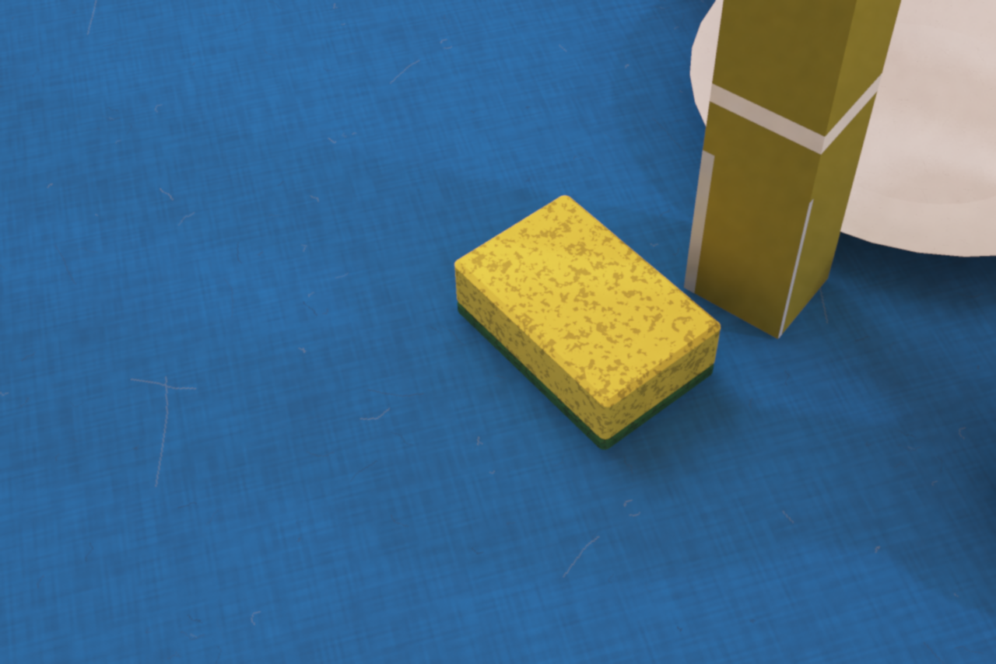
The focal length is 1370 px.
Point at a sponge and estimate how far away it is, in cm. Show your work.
Location: (586, 319)
Edge pixels: (501, 233), (674, 400)
Size in the image = √((674 - 501)² + (400 - 233)²) = 240 px
Physical size ≈ 9.2 cm
Distance = focal length · physical size / size in the image = 1370 · 9.2 / 240 = 52.5 cm
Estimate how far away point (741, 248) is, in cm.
50.8
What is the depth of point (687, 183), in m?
0.583
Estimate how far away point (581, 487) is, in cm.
49.0
